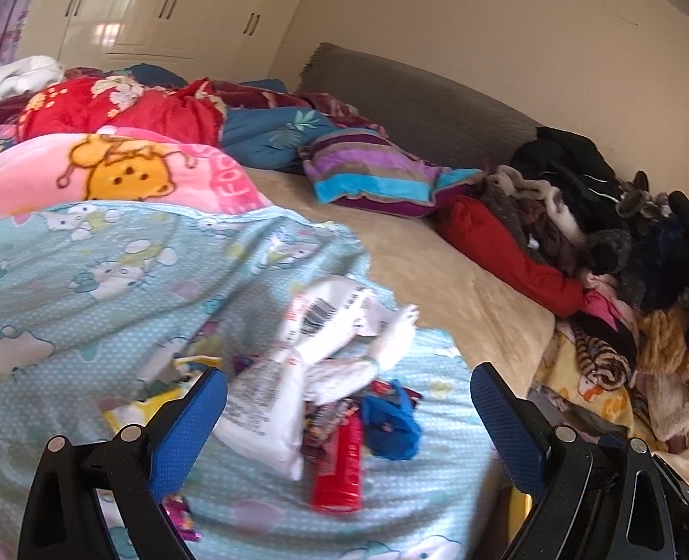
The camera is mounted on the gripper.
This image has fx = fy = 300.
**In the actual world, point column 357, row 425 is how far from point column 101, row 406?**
8.3 in

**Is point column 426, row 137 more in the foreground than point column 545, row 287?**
no

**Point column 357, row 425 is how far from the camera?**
9.1 in

